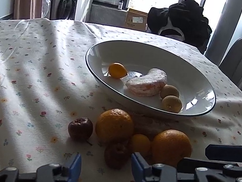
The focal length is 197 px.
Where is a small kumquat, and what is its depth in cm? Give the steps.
Location: (140, 144)
Edge pixels: (130, 141), (150, 148)
Size in pixels = √((150 - 130)² + (148 - 141)²) = 21 px
Actual size ≈ 2.1 cm
Depth = focal length × actual size / size in pixels = 197 × 2.1 / 21 = 19.7 cm
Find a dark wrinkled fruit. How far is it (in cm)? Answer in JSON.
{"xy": [116, 155], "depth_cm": 18.3}
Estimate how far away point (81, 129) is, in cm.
19.3
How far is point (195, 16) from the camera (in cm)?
109.4
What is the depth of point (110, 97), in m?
0.270
